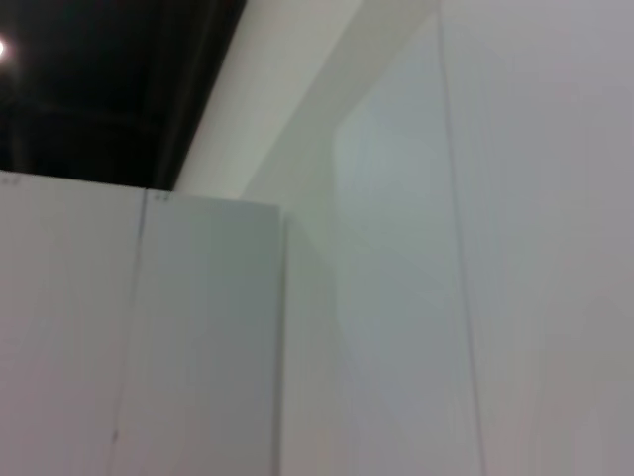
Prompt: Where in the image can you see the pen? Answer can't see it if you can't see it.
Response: can't see it

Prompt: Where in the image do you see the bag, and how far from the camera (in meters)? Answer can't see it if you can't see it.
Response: can't see it

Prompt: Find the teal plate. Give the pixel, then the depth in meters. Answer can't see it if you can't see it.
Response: can't see it

